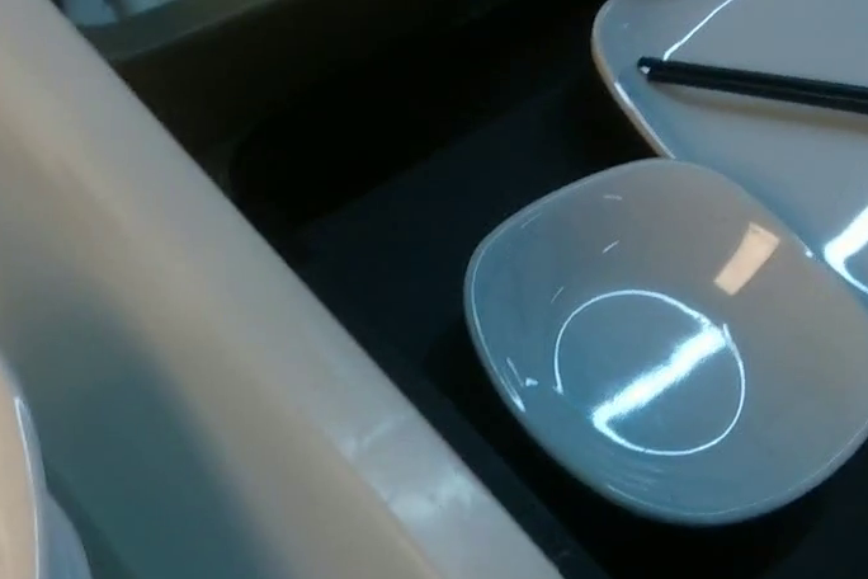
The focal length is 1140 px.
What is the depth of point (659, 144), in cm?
42.8
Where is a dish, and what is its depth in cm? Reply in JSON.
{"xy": [682, 351], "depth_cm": 39.5}
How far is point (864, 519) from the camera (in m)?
0.375
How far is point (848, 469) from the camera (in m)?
0.383
